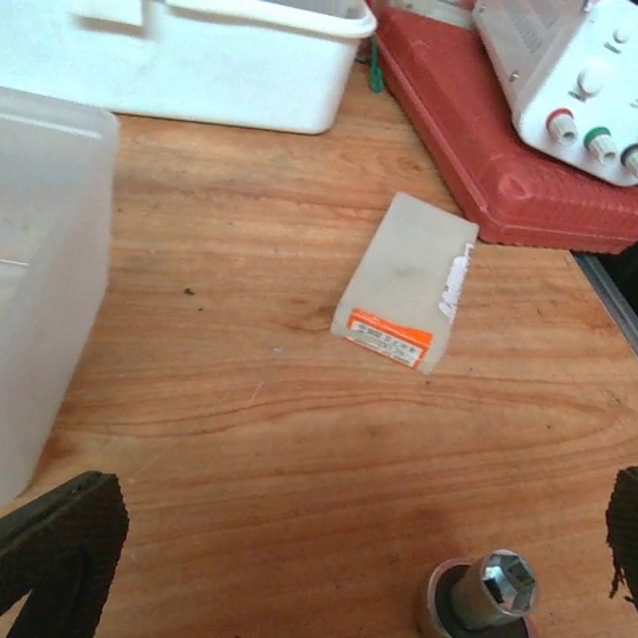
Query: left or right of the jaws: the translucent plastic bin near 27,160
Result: Left.
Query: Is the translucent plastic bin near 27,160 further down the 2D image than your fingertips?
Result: No.
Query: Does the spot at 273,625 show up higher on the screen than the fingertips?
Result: No.
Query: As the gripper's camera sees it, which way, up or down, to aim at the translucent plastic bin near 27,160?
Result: Up.
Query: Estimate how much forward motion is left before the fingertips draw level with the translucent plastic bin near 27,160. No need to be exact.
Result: Around 0.10 m.
